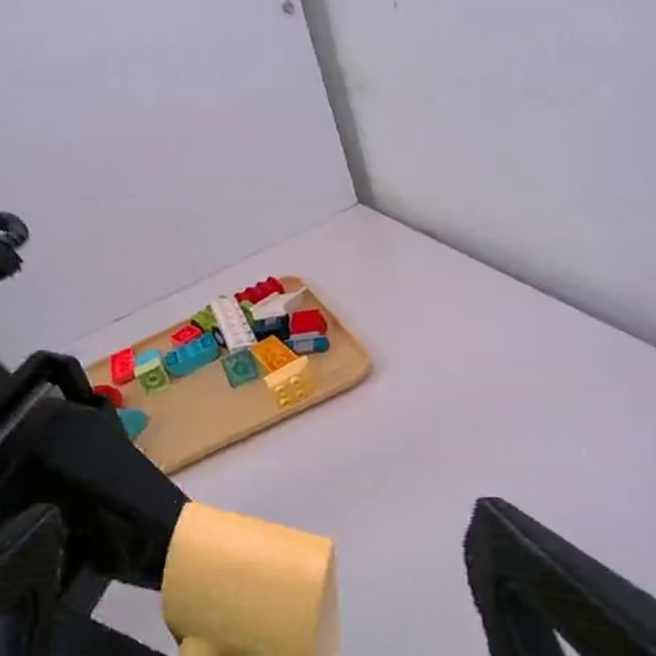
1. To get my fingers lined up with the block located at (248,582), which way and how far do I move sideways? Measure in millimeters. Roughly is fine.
left by 4
